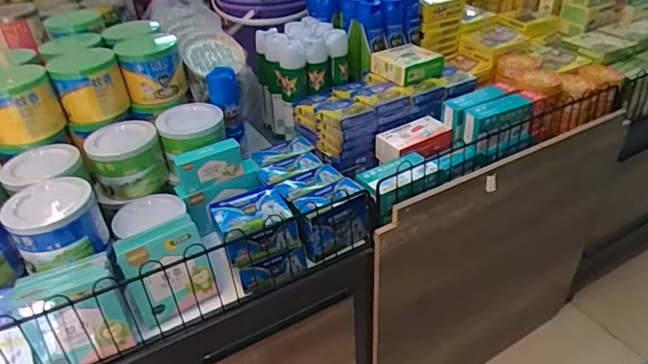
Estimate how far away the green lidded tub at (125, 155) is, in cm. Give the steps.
Opposite edges: (115, 122), (137, 198)
Physical size ≈ 16.0 cm
Size in the image = √((137 − 115)² + (198 − 122)²) = 79 px
Focal length ≈ 480 px
Depth = focal length × physical size / size in the image = 480 × 16.0 / 79 = 97.2 cm
